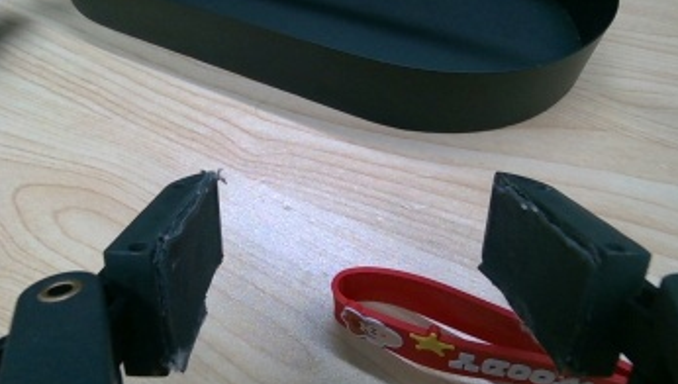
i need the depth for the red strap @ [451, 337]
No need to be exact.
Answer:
Estimated at 11 cm.
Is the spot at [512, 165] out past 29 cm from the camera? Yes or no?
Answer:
No
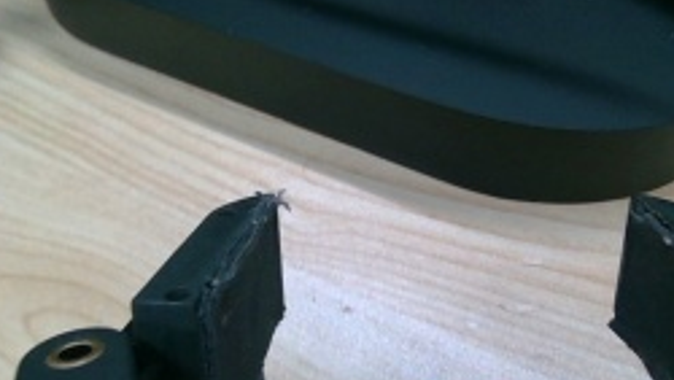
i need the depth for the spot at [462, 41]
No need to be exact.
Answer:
Estimated at 22 cm.
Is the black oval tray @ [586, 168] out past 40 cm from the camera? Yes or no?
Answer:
No
